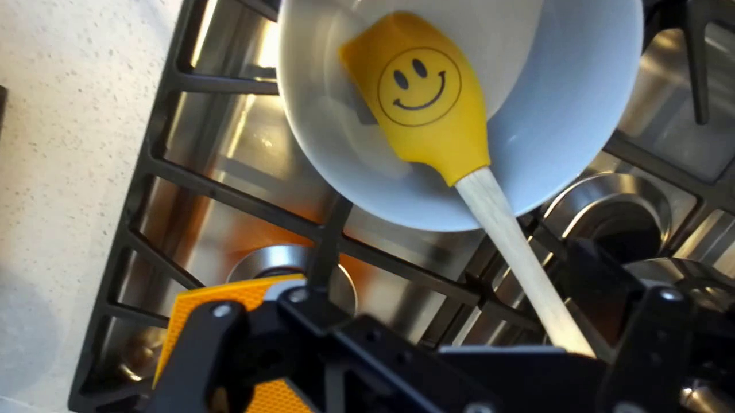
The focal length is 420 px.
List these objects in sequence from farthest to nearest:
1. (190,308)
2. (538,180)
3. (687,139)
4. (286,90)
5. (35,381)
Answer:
(35,381)
(687,139)
(190,308)
(538,180)
(286,90)

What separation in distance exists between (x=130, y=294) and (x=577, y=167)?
33.6 cm

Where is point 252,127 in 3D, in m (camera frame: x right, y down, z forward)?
(-0.095, -0.066, 0.340)

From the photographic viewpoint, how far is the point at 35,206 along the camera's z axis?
34.7cm

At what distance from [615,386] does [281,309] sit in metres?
0.076

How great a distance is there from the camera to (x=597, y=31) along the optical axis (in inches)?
8.53

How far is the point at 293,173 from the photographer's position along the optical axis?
1.167 feet

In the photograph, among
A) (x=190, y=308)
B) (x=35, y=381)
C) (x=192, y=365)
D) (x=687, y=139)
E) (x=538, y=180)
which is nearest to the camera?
(x=192, y=365)

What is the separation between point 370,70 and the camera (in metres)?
0.250

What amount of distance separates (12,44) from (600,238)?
0.478 m

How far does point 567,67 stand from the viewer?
23.7 cm

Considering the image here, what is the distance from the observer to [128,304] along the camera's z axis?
1.114 ft

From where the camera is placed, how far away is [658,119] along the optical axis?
343mm

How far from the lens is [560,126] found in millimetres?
237

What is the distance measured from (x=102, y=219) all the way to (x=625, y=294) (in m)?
0.374

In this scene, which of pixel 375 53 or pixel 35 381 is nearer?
pixel 375 53

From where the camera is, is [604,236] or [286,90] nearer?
[286,90]

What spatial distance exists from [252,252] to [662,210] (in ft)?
1.207

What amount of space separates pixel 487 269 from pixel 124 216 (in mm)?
279

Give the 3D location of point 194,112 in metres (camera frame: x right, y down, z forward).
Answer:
(-0.130, -0.071, 0.311)

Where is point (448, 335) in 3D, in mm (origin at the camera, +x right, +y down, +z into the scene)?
(69, 113, 371)

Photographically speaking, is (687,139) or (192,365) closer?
(192,365)

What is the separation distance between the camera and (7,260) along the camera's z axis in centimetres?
36.4
